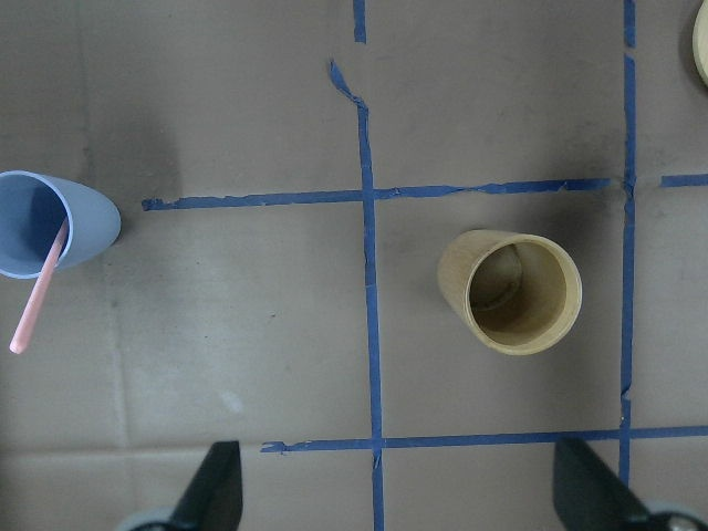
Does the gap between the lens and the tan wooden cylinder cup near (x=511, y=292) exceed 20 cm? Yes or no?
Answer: Yes
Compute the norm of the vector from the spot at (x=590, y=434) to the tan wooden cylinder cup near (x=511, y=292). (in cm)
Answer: About 16.2 cm
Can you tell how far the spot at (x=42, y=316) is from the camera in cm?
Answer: About 48.7 cm
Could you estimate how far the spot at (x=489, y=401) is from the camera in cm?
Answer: About 48.6 cm
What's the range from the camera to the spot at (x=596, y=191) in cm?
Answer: About 46.3 cm
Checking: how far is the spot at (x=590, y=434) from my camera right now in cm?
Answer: About 48.8 cm
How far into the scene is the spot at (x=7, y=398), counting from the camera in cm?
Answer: About 49.6 cm
